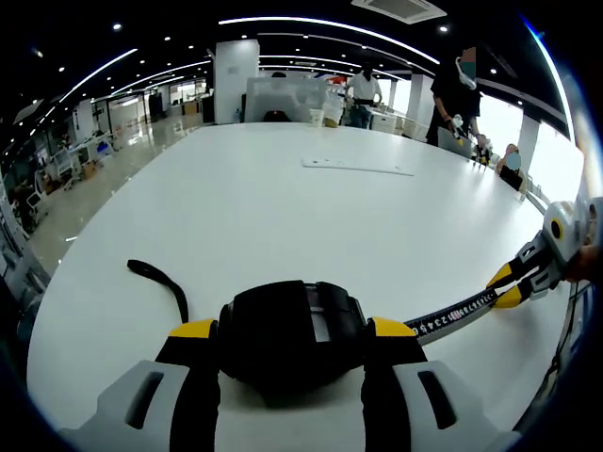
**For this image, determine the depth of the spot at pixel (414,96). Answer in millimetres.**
approx. 4230 millimetres

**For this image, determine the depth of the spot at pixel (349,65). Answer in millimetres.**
approx. 4653 millimetres

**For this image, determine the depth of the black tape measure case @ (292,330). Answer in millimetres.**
approx. 75 millimetres

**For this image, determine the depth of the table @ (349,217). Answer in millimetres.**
approx. 296 millimetres

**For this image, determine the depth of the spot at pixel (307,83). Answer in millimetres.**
approx. 876 millimetres

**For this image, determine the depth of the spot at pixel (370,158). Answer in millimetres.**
approx. 545 millimetres

